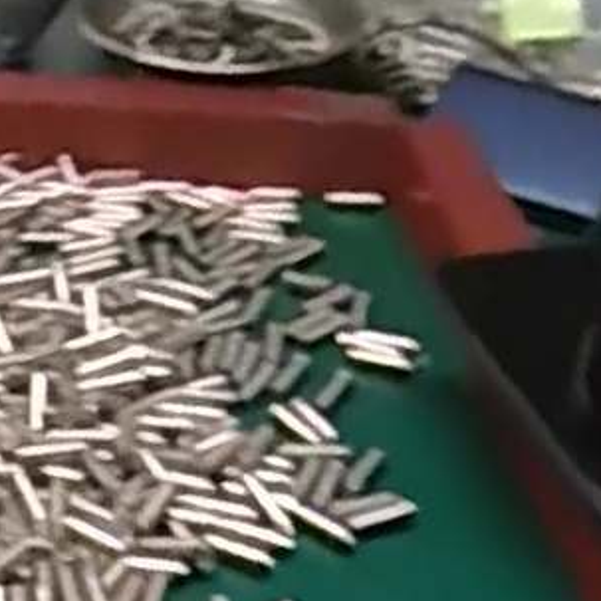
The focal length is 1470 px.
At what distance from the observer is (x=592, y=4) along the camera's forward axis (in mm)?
660

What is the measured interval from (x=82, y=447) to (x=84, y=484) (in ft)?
0.055

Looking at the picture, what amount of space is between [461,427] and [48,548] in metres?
0.146

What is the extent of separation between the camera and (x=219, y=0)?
0.688 metres

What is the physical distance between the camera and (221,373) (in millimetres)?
488

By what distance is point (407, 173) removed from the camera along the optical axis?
596 millimetres

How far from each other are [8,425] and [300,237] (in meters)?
0.169

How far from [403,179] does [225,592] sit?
0.240 meters

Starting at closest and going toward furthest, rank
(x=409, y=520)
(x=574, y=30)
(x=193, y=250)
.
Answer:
(x=409, y=520), (x=193, y=250), (x=574, y=30)

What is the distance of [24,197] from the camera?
1.863 feet

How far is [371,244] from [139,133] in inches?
4.16

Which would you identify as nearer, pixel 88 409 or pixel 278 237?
pixel 88 409

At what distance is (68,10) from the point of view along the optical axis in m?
0.664

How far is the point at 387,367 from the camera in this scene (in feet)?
1.637

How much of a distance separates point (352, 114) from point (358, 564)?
0.738 ft

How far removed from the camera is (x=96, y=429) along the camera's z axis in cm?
44.9

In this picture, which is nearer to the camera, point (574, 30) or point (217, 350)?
point (217, 350)

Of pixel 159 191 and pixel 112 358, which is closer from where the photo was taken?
pixel 112 358

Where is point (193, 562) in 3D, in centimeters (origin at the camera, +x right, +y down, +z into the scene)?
(-3.0, 7.2, 40.9)

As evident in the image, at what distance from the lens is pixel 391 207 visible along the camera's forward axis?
1.976ft

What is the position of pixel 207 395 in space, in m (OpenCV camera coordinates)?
(-0.030, 0.031, 0.478)

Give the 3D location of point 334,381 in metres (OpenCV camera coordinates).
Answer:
(0.011, 0.027, 0.491)

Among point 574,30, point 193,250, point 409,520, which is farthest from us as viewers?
point 574,30
